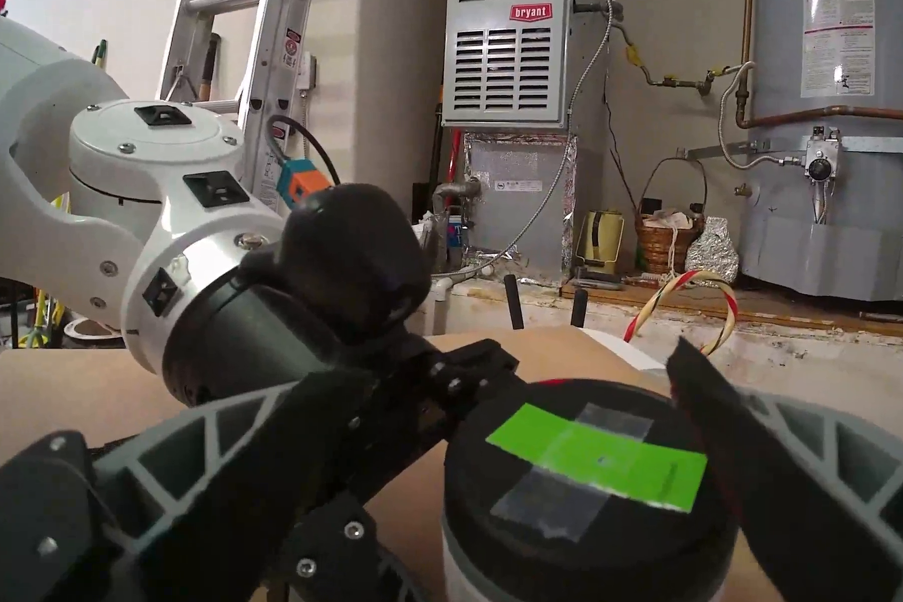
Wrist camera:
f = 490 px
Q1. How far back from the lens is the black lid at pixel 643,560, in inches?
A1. 3 in.

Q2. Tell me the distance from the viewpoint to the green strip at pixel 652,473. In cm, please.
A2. It's roughly 11 cm from the lens.

